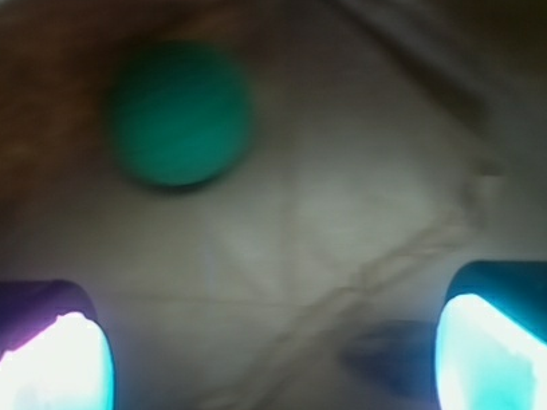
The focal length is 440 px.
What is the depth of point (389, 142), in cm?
13.6
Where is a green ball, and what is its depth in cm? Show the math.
Position in the image: (177, 114)
Edge pixels: (178, 42), (178, 188)
Size in the image = 188 - 42 = 146 px
Actual size ≈ 4.5 cm
Distance = focal length · actual size / size in the image = 440 · 4.5 / 146 = 13.6 cm
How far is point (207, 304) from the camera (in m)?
0.131
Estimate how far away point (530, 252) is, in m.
0.126
